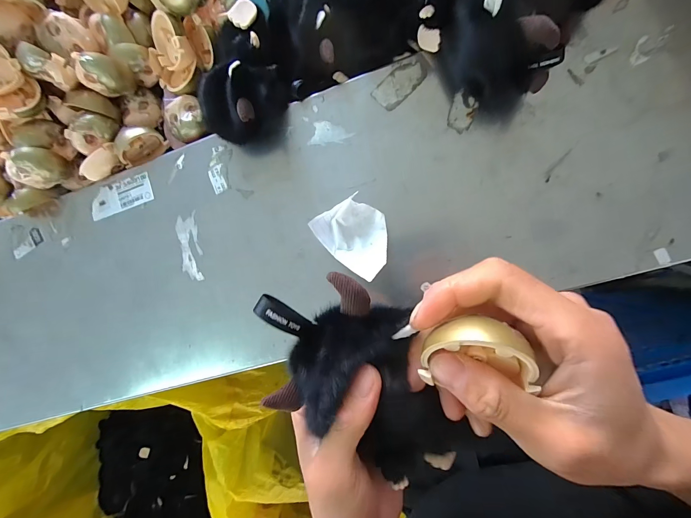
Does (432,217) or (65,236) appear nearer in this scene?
(432,217)

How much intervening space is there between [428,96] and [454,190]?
87 millimetres

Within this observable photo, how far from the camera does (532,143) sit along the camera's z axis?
26.6cm

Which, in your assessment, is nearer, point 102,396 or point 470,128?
point 470,128

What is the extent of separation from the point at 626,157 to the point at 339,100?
24.8cm

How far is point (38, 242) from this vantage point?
358 millimetres

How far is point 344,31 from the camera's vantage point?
28.1 centimetres

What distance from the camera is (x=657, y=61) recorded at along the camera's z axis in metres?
0.249

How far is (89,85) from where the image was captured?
1.031 ft

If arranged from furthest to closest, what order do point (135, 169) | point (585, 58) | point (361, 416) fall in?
1. point (135, 169)
2. point (585, 58)
3. point (361, 416)

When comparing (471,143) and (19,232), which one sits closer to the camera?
(471,143)

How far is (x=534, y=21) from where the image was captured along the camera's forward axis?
20.7 cm

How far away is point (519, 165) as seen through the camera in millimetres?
269

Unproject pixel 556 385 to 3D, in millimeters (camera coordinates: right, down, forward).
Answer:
(93, 56, 138)

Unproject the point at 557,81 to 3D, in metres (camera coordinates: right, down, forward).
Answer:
(0.177, -0.148, 0.260)

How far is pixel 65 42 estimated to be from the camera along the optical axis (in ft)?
0.995

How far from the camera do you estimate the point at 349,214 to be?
0.931 feet

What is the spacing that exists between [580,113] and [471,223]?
0.124 m

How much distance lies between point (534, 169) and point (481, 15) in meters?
0.125

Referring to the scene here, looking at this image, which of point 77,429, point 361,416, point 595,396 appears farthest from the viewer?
point 77,429

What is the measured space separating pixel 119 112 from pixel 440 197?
1.180 feet

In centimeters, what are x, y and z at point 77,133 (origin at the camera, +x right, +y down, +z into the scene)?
(-27.4, -12.8, 31.9)

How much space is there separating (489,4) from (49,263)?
497 mm
